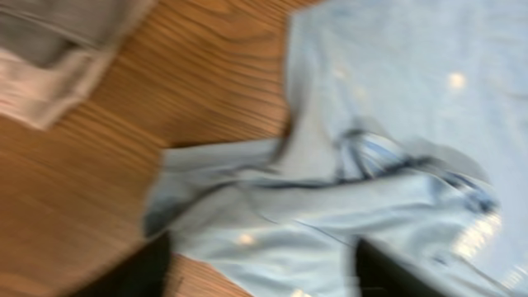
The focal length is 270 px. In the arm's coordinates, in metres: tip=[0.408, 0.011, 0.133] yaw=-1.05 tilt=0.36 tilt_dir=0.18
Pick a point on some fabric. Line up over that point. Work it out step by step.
Fabric: pixel (407, 73)
Spot straight below the gripper: (243, 170)
Offset right in the image ≈ 0.145 m
Offset up in the image ≈ 0.086 m
Image right, in the arm's axes = (cos(yaw), sin(yaw)) = (cos(-1.05), sin(-1.05)) = (0.498, -0.867)
Image up, in the arm's axes = (-sin(yaw), cos(yaw)) = (0.867, 0.498)
Move = offset right × image right + offset up × image up = 0.145 × (0.498, -0.867) + 0.086 × (0.867, 0.498) = (0.147, -0.083) m
Goal = tip + move = (0.408, 0.011) + (0.147, -0.083) = (0.555, -0.072) m
Length of the move = √(0.147² + (-0.083)²) = 0.169 m
Lined up already (within 0.02 m)? 0.169 ≥ 0.02, so no
